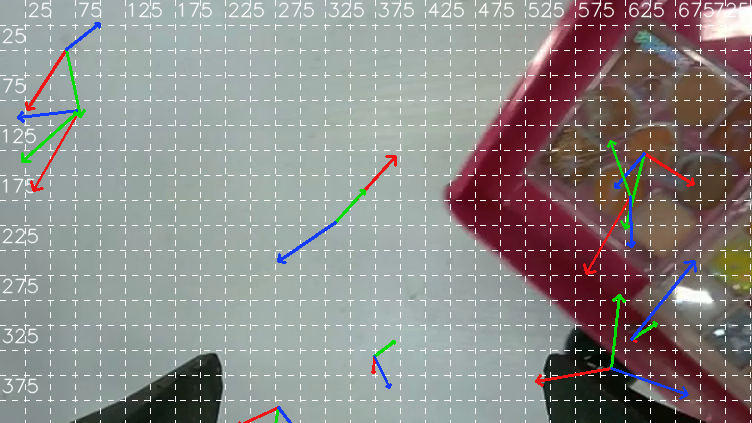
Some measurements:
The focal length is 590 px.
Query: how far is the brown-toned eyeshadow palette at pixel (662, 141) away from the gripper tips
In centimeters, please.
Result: 13.8 centimeters
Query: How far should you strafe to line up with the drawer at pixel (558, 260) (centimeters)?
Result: 7.1 centimeters to the right
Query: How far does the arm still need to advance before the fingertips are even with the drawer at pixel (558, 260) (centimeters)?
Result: 7.9 centimeters
